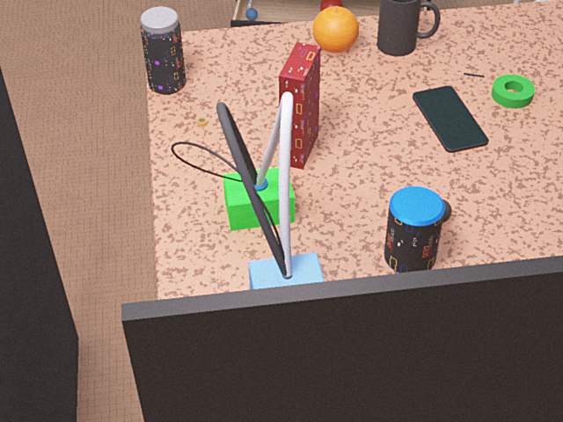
Q: Between the phone at (449, 119) and the can at (413, 229), which is further from where the shot was taken? Tell me briefly.
A: I'd go with the phone.
Q: which is deeper pixel (349, 3) or pixel (3, 402)
Tell me briefly.
A: I think pixel (349, 3).
Q: Quick check: how far is the phone at (449, 119) from the box at (305, 98)? Tell me briefly.
A: The distance is about 0.29 m.
